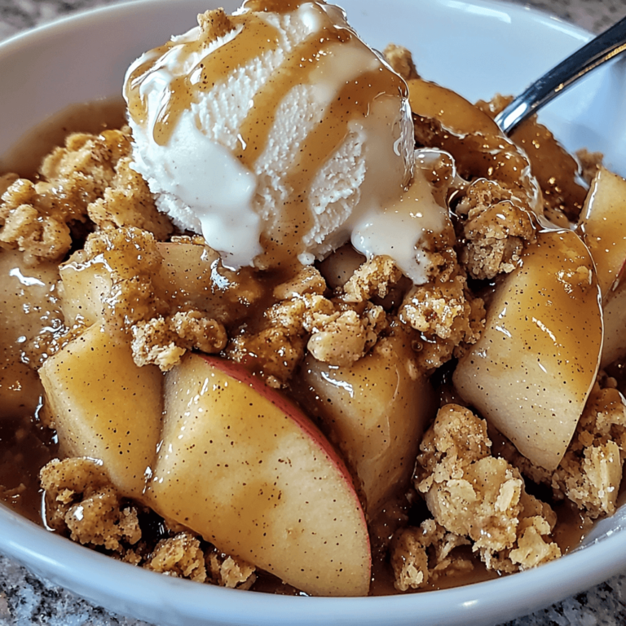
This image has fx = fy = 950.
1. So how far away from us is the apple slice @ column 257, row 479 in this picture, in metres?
0.174 metres
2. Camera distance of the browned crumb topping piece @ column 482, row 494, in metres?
0.182 metres
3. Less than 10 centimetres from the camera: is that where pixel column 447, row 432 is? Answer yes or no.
no
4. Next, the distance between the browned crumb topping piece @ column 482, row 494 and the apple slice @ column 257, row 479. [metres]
0.043 metres
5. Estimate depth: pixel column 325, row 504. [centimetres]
17.6 centimetres
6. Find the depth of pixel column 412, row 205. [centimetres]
19.8 centimetres
